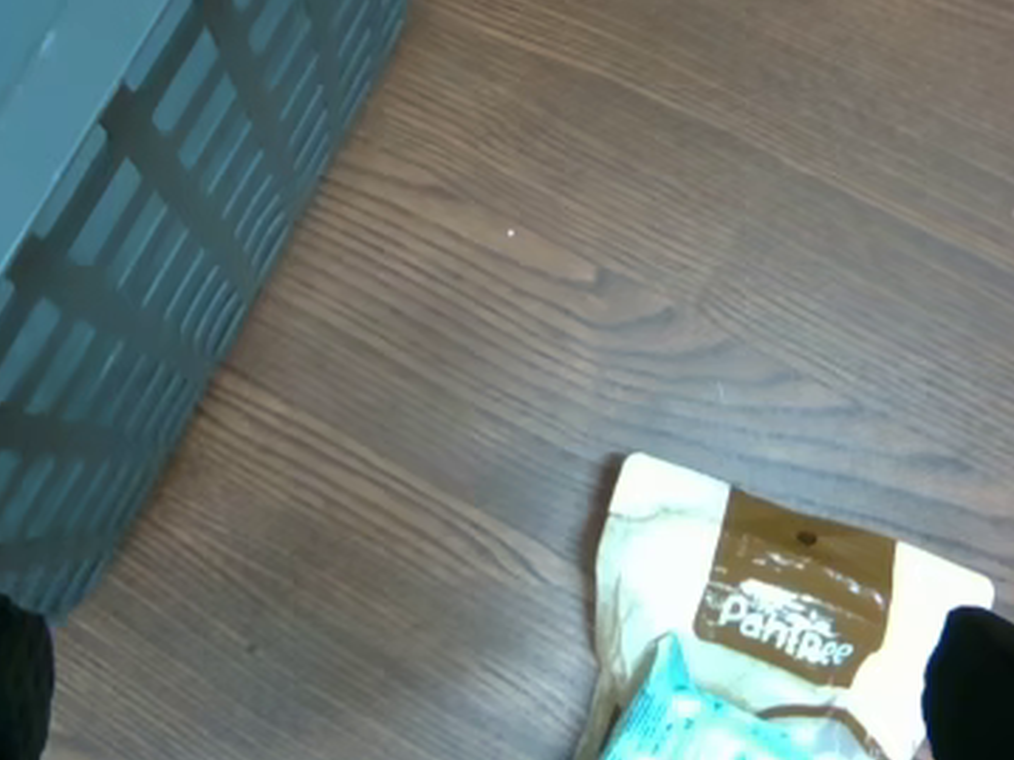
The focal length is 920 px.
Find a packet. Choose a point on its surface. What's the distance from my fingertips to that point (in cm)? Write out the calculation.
Where the fingertips would meet: at (467, 649), depth ~ 9.5 cm
Packet: at (772, 608), depth ~ 35.0 cm
Forward = object depth - fingertip depth = 35.0 - 9.5 = 25.5 cm
Right of the fingertips ~ 11.4 cm
Down from the fingertips ~ 7.5 cm
Straight-line distance = sqrt(forward**2 + right**2 + down**2) = sqrt(25.5**2 + 11.4**2 + 7.5**2) = 28.9 cm
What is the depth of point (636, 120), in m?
0.44
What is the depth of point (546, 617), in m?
0.39
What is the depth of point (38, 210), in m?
0.15
